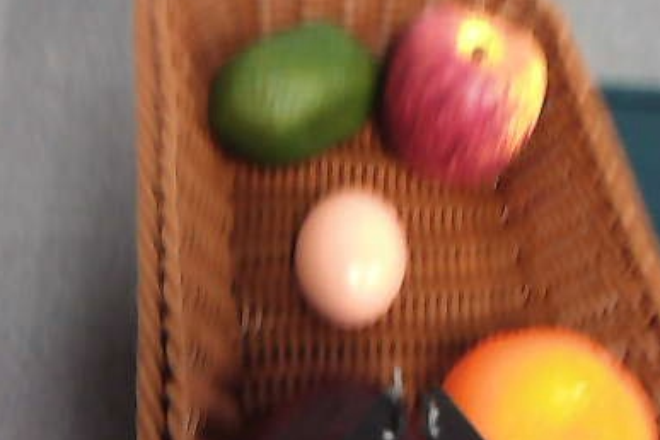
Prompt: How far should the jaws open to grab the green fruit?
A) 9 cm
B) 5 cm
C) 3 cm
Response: B)

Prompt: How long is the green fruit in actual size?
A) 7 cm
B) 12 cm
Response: A)

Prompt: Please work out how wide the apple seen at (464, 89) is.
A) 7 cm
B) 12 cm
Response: A)

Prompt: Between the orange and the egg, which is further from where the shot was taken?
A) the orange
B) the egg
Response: B)

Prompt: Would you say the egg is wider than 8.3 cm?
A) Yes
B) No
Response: B)

